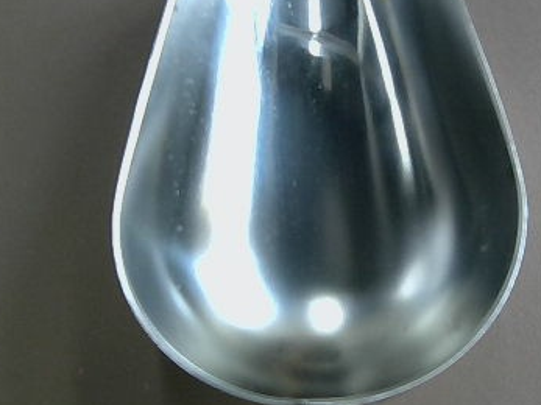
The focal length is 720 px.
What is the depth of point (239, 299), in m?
0.180
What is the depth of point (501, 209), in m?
0.173
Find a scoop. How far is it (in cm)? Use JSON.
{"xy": [320, 201], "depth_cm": 19.1}
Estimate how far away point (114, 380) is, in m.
0.206
